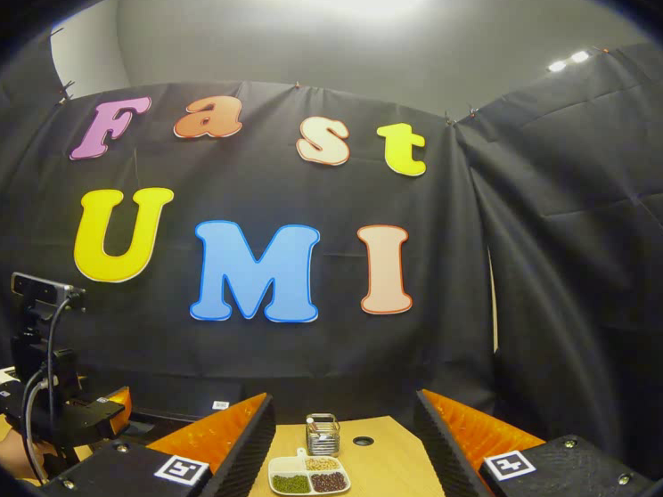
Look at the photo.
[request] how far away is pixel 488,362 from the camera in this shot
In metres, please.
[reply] about 0.794 metres
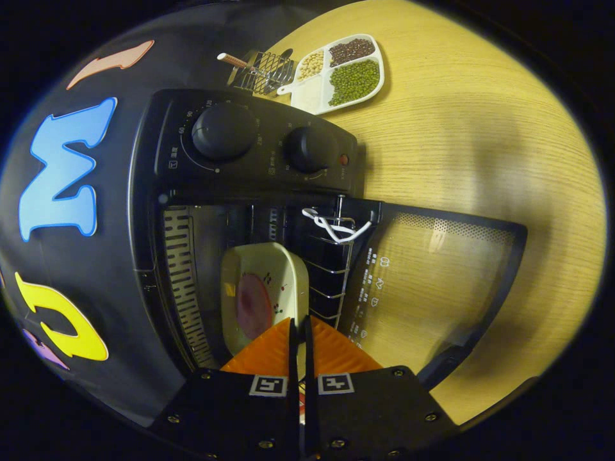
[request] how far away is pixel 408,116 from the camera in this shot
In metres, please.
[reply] about 0.139 metres
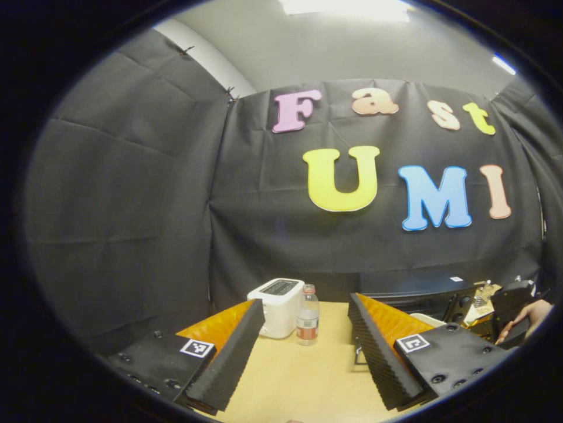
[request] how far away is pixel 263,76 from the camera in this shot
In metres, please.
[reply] about 2.134 metres
